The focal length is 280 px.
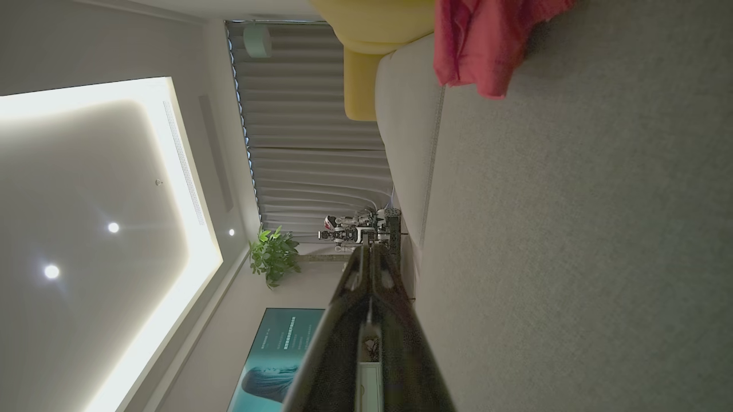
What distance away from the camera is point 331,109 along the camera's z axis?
3.759m

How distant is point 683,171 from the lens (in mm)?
107

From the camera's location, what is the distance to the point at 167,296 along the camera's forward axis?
2940 mm

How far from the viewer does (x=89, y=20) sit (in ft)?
6.211

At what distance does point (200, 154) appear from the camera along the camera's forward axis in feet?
11.309

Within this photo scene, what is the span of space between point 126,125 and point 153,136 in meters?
0.335

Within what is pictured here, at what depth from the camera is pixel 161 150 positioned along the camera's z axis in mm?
2757

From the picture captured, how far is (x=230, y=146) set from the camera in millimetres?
4012

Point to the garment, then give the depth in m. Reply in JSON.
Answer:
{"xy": [481, 45], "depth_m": 0.168}

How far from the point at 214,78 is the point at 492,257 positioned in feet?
14.391

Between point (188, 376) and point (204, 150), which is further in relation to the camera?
point (204, 150)

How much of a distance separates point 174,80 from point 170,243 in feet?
5.642

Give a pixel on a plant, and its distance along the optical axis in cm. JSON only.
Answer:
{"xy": [275, 254], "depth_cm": 395.3}

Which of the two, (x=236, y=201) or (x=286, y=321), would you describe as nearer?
(x=286, y=321)

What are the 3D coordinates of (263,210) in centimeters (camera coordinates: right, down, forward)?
(-167.6, -30.9, 455.4)

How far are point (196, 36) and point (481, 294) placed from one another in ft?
14.361

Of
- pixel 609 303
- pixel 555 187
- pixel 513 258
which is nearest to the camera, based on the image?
pixel 609 303

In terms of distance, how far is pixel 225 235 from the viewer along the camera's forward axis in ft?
13.594

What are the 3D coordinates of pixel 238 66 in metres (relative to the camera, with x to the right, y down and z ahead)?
(-1.635, -2.083, 3.544)
